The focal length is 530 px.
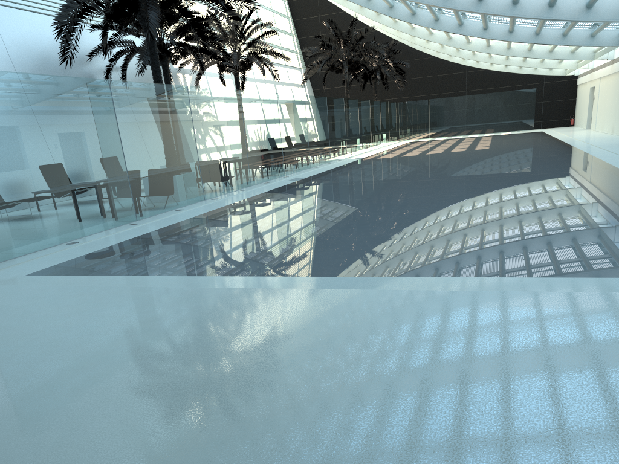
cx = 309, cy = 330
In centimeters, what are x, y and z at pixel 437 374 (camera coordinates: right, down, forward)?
(78, 27, 322)

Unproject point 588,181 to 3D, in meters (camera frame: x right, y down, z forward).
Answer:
(5.72, -3.05, 10.81)

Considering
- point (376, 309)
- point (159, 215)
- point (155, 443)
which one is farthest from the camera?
point (159, 215)

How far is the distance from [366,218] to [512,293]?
480 centimetres

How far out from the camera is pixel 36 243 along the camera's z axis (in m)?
8.47

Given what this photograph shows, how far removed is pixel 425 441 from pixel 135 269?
17.5ft

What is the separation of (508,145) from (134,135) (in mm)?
19019

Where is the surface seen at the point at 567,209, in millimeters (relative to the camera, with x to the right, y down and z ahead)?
(3962, -1846, 8099)

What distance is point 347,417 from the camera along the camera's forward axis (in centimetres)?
284

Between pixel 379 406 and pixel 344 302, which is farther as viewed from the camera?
pixel 344 302

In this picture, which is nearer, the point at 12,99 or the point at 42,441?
the point at 42,441

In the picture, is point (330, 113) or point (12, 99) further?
point (330, 113)

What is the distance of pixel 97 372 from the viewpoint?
3.70 m

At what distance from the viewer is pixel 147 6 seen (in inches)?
444

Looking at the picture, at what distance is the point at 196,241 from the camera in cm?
834

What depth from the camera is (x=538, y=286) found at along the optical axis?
4.70 metres

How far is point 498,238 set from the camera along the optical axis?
21.9 ft

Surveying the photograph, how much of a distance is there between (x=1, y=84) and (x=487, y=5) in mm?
13256

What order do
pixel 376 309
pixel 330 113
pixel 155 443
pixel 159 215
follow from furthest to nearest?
pixel 330 113 → pixel 159 215 → pixel 376 309 → pixel 155 443

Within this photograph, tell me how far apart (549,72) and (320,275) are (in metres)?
37.6

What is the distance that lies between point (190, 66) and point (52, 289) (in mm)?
22589

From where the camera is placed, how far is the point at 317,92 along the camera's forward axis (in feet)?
135

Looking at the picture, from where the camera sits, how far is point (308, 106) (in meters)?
20.3
